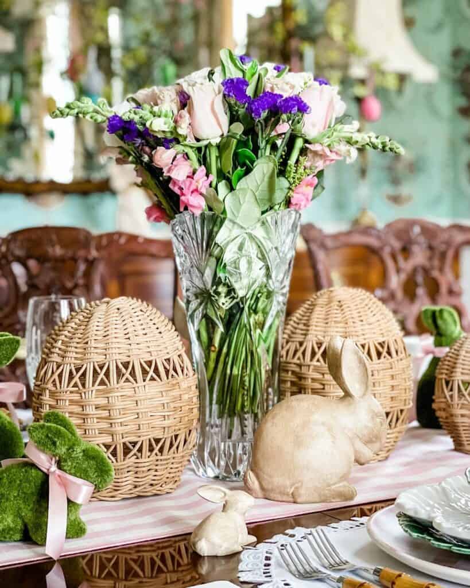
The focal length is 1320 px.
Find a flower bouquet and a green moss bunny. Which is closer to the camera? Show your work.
Flower bouquet: pixel (231, 216), depth ~ 133.2 cm
Green moss bunny: pixel (442, 338), depth ~ 157.5 cm
Comparison: 133.2 < 157.5
Answer: flower bouquet
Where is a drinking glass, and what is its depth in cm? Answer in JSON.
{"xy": [45, 324], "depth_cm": 153.4}
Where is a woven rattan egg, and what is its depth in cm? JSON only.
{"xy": [123, 391], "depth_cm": 126.6}
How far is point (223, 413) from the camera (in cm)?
136.8
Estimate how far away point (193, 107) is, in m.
1.30
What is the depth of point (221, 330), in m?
1.36
